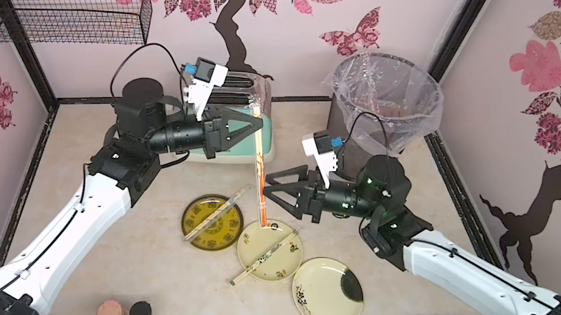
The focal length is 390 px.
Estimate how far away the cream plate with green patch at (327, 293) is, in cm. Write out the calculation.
Physical span ≈ 15.4 cm
Endpoints: (291, 293), (363, 293)
Span in the image = 363 - 291 = 72 px
Distance = focal length × physical span / span in the image = 390 × 15.4 / 72 = 83.4 cm
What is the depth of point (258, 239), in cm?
92.2
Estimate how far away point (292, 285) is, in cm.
85.6
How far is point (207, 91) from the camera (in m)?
0.596
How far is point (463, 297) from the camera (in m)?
0.519
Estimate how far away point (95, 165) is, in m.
0.544
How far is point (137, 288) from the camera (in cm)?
87.4
